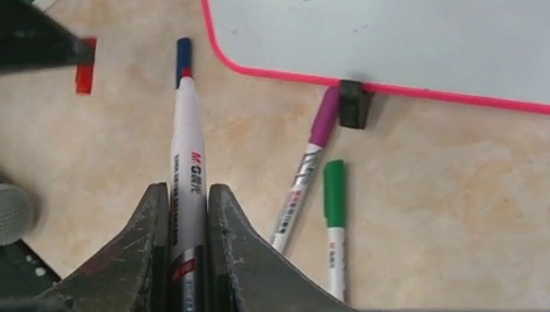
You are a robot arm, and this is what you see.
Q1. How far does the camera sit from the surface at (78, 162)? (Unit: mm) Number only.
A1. 452

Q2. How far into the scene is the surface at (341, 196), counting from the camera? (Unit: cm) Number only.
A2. 34.7

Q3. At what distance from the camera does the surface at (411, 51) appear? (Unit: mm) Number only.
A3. 310

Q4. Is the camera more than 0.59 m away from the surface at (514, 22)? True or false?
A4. false

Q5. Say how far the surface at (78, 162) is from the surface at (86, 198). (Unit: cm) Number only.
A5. 3.4

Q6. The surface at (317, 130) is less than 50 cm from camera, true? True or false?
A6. true

